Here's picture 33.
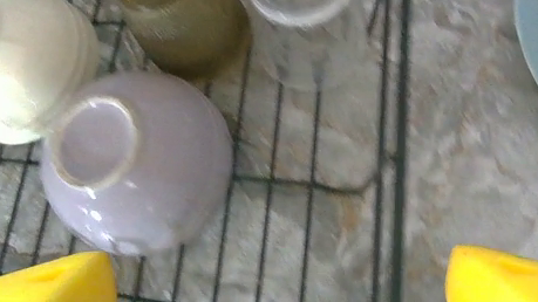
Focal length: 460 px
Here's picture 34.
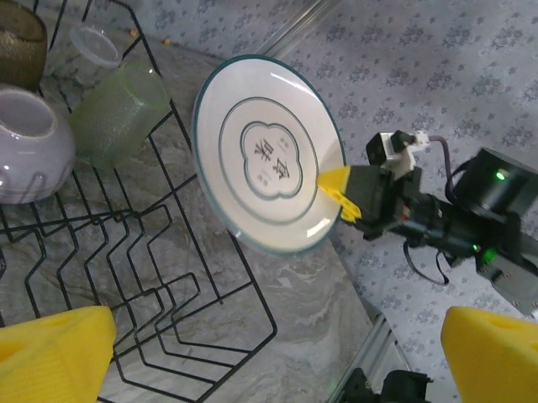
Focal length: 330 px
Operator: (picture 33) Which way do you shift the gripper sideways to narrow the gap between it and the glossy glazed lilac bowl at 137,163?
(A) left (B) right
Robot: (A)
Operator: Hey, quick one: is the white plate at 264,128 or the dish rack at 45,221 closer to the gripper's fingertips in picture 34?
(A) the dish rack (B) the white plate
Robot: (B)
